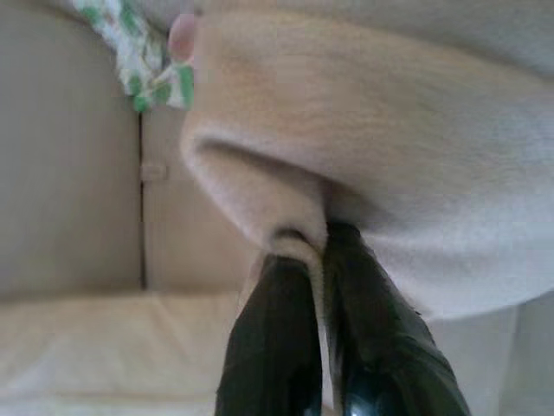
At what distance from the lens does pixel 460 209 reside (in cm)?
7.5

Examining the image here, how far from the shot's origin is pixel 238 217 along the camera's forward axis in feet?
0.247

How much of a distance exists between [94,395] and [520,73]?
60.9cm

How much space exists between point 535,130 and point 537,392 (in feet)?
1.255

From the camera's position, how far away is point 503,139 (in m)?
0.068

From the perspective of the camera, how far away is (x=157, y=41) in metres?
0.553

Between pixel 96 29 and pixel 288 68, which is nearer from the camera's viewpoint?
pixel 288 68

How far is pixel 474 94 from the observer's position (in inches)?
2.62

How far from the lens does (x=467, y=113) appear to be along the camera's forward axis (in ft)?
0.220

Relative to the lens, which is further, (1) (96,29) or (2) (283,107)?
(1) (96,29)

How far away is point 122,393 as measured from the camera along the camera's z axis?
0.487 metres

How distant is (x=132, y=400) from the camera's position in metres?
0.483

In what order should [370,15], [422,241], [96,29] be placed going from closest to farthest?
[370,15] < [422,241] < [96,29]

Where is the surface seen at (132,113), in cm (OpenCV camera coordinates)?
(-27.5, -18.1, 65.1)

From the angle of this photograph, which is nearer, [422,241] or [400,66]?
[400,66]

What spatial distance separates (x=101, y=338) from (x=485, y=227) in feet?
1.806

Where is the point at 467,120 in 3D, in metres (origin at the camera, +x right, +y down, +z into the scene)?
(0.037, -0.018, 0.067)

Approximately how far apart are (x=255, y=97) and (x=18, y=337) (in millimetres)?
643

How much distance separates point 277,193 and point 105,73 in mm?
666

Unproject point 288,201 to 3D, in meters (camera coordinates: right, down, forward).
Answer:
(0.002, -0.002, 0.071)

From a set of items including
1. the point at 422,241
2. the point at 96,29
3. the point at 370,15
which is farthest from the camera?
the point at 96,29

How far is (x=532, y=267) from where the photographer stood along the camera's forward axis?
101 mm
